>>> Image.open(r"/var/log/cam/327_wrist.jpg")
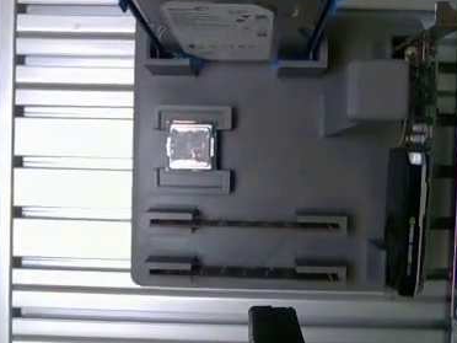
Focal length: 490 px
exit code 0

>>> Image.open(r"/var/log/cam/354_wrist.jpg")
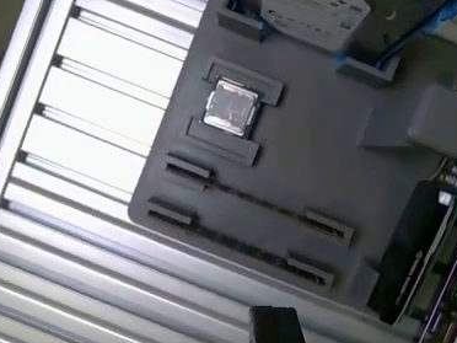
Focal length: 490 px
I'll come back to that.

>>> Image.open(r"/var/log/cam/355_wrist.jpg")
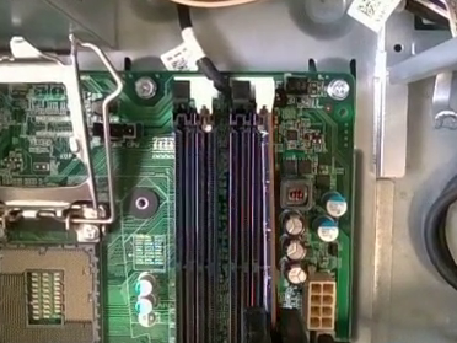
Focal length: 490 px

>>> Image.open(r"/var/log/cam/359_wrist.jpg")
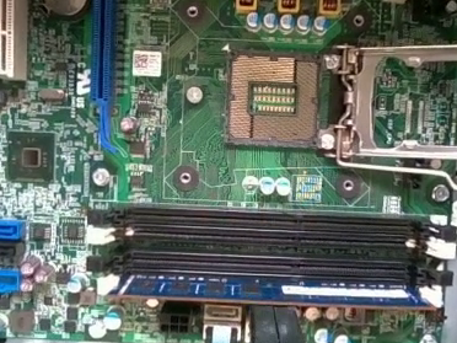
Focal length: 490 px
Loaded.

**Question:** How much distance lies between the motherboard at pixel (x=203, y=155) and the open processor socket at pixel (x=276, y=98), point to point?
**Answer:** 0.042m.

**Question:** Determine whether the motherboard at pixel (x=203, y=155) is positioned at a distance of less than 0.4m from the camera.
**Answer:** Yes.

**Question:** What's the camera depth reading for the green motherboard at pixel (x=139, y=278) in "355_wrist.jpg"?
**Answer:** 0.188m.

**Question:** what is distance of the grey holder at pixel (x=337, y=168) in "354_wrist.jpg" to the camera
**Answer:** 0.360m.

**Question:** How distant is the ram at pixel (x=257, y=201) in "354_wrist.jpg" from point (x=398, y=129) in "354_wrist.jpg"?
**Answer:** 0.127m.

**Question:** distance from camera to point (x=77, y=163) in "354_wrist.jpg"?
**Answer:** 0.375m.

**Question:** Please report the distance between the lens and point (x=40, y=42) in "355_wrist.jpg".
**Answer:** 0.161m.

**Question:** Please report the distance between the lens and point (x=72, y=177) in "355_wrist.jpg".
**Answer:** 0.186m.

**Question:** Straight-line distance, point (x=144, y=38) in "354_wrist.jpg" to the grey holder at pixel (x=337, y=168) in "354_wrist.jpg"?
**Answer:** 0.175m.

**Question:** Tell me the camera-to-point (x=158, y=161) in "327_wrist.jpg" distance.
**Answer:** 0.364m.

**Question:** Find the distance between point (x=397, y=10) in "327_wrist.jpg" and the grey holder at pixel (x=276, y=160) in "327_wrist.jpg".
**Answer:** 0.148m.

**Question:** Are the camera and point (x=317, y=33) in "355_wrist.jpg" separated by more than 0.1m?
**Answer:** Yes.

